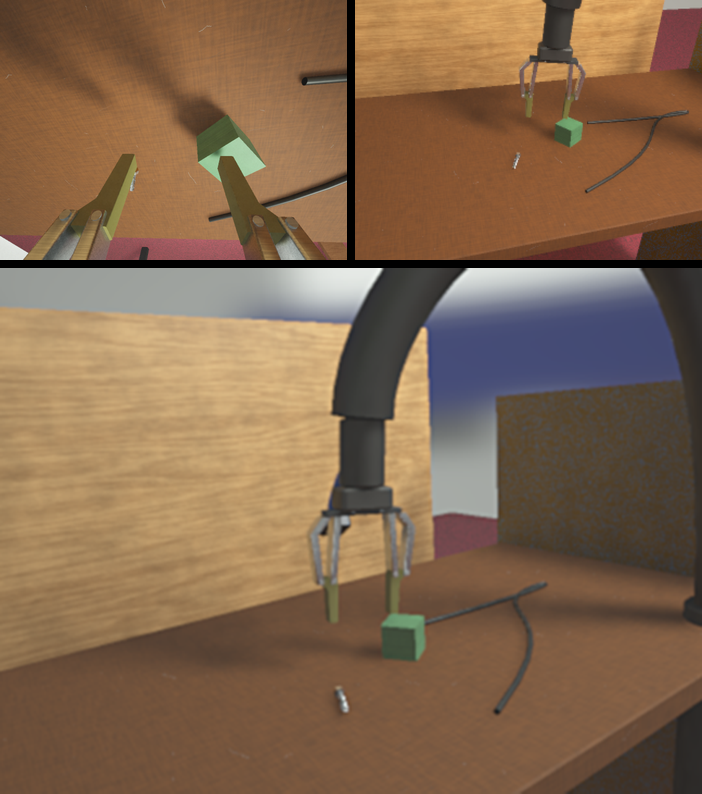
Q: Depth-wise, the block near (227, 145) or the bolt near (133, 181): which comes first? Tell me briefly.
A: That would be the block.
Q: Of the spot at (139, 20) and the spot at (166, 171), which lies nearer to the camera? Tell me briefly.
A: The spot at (139, 20) sits closer.
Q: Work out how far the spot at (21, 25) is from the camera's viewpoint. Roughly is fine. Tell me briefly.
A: 12cm from the camera.
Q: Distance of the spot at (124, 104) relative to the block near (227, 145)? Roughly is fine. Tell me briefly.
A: Around 11cm.
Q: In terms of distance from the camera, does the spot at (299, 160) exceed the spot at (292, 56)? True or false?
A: True.
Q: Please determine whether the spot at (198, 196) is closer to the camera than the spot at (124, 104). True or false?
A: False.
